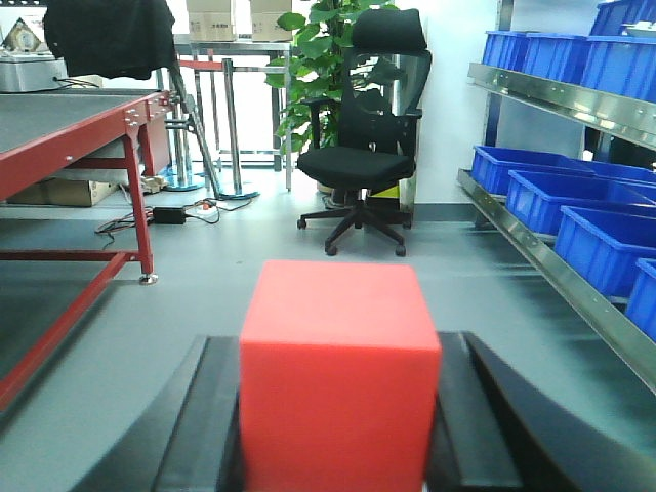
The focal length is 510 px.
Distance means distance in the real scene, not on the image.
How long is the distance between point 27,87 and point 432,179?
204.7cm

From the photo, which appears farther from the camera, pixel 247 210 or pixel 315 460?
pixel 247 210

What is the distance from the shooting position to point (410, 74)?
2.590m

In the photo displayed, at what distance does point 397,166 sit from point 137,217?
119.4cm

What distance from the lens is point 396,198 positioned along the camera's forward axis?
2.974 metres

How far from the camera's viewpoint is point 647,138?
124.2cm

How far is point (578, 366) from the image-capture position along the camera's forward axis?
1.703 meters

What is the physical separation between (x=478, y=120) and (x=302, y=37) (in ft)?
3.709

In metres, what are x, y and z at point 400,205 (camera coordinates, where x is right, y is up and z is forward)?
(0.428, 0.127, 2.955)

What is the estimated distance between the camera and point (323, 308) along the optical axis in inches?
3.42

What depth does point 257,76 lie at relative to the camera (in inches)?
147.46

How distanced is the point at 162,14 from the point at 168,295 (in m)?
1.170

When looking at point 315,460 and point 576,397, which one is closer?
point 315,460

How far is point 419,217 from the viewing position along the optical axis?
9.592 feet

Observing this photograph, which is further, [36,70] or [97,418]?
[36,70]

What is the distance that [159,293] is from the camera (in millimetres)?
2152

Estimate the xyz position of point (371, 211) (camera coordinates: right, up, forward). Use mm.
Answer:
(248, 87, 2826)

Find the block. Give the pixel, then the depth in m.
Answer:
[338, 368], 0.080 m
